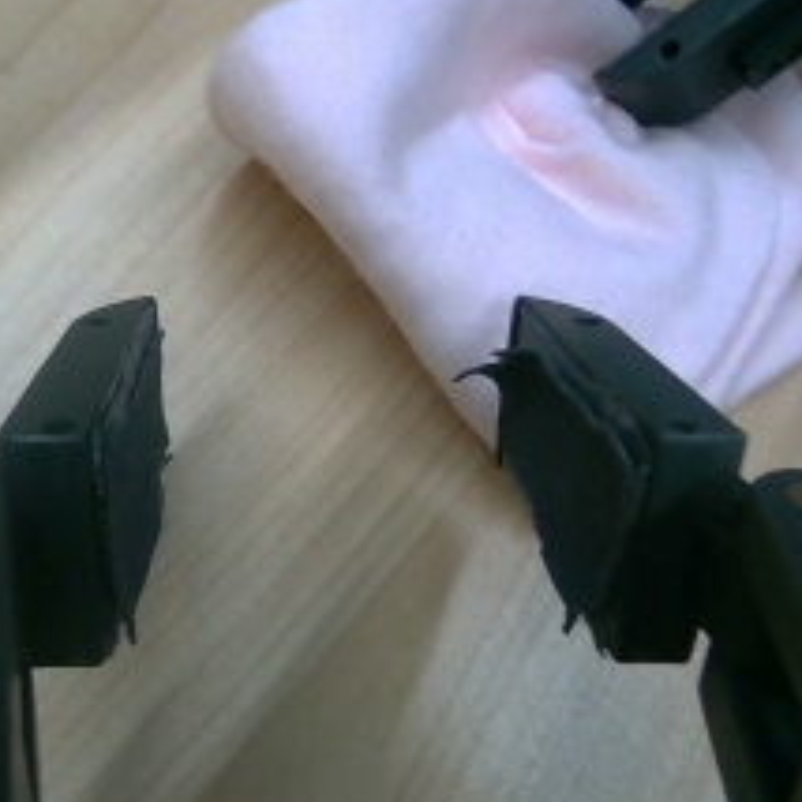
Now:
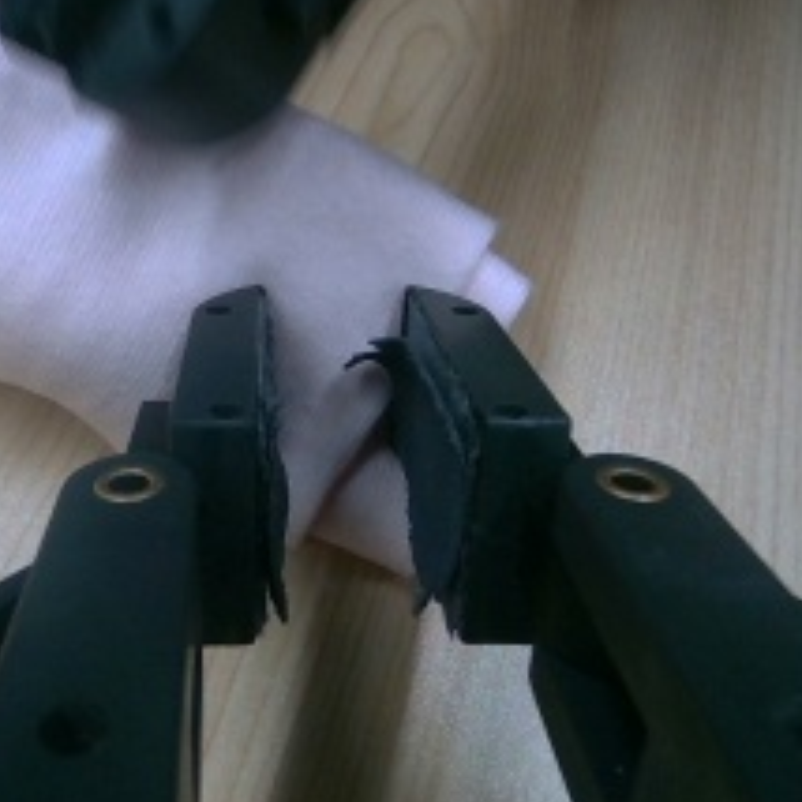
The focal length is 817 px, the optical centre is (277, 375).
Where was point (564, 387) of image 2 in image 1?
out of view
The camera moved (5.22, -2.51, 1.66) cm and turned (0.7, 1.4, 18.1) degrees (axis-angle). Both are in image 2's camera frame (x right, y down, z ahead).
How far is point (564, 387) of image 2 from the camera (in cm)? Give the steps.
Same point in image 1: out of view, so can't triangulate
Depth ~ 12.0 cm
